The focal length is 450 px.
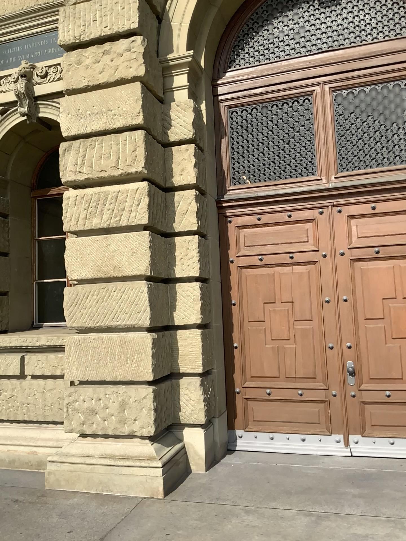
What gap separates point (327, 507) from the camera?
373cm

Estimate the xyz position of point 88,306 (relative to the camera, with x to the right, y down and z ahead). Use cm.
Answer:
(-113, 42, 449)

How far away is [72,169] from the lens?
4.61 meters

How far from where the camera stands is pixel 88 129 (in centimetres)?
467

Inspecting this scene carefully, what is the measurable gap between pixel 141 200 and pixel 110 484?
2.73 meters

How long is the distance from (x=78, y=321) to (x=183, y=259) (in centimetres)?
124

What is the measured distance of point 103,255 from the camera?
4531 millimetres

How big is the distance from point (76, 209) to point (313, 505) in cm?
349

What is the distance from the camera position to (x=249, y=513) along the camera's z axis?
3623 mm

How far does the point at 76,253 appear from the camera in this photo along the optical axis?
4.56 meters

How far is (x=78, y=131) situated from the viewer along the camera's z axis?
466cm

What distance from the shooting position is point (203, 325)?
493cm

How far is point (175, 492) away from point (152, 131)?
3.62m

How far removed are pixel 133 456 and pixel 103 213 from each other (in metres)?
2.35

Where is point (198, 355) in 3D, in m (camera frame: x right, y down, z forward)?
(-0.04, 0.97, 4.85)

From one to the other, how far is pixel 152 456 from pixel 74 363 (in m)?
1.19

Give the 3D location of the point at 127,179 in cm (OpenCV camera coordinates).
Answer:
(-77, -87, 459)

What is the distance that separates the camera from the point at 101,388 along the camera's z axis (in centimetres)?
444
